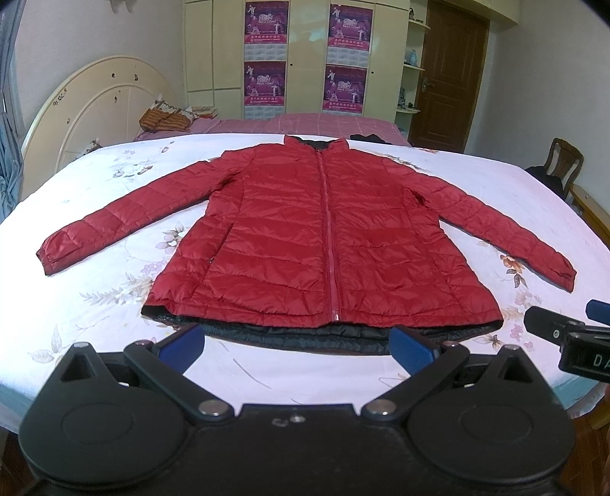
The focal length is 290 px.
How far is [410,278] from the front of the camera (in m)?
0.371

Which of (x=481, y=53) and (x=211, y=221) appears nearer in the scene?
(x=211, y=221)

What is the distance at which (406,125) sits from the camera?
106.72 inches

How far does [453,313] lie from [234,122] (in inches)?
85.65

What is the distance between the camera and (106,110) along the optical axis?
116.8cm

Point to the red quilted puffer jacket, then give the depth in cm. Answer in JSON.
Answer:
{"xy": [324, 237], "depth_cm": 42.2}

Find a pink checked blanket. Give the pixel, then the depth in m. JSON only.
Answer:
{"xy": [324, 122], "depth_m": 1.971}

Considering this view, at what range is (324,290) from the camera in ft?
1.110

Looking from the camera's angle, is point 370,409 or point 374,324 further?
point 374,324

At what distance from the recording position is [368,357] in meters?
0.286

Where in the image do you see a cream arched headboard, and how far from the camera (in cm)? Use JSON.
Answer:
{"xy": [95, 103], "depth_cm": 106.1}

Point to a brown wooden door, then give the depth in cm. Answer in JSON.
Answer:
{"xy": [454, 76], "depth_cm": 234.3}

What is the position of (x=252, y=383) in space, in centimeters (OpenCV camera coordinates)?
(-4.7, 11.8, 25.6)

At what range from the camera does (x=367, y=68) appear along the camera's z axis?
83.51 inches

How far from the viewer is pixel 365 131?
184.3 centimetres

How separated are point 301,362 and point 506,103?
330.3cm

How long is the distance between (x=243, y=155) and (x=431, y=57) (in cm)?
286.6

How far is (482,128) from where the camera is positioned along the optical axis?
8.465 feet

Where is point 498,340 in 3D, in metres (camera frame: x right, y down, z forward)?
(0.262, 0.107, 0.305)

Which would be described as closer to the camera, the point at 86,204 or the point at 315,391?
the point at 315,391

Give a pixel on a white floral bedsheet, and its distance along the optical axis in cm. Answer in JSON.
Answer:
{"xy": [114, 290], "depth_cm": 33.0}

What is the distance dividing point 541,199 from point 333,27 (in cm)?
221.5
